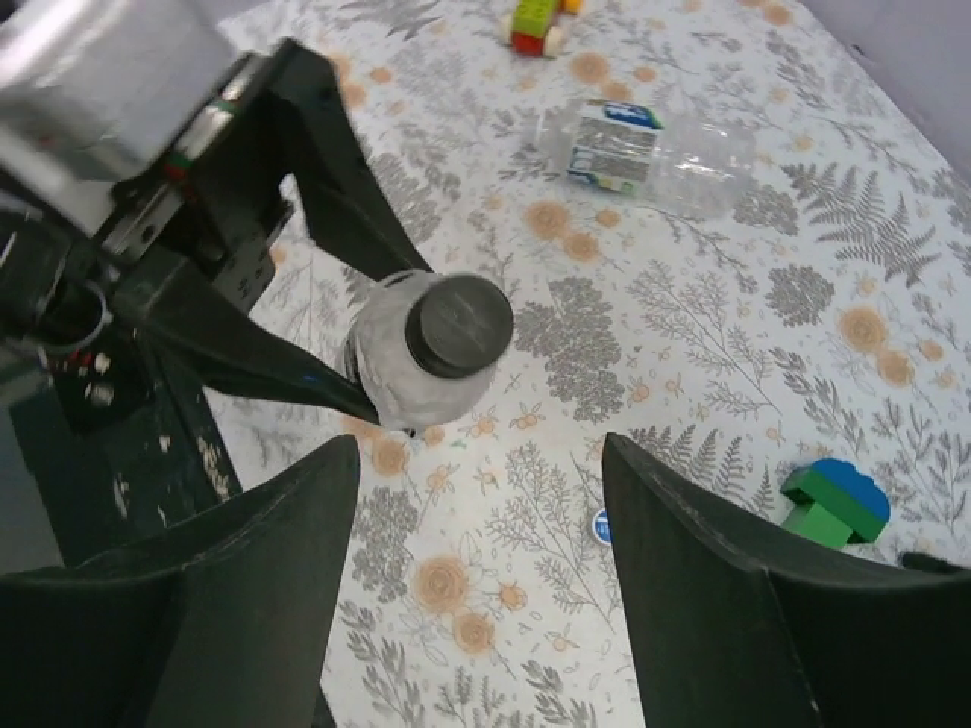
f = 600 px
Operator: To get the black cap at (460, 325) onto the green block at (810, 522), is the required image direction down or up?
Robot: down
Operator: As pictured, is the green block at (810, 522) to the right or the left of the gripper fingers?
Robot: right
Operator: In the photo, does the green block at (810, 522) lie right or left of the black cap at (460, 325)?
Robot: right
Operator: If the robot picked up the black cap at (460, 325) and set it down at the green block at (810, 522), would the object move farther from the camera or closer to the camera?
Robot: farther
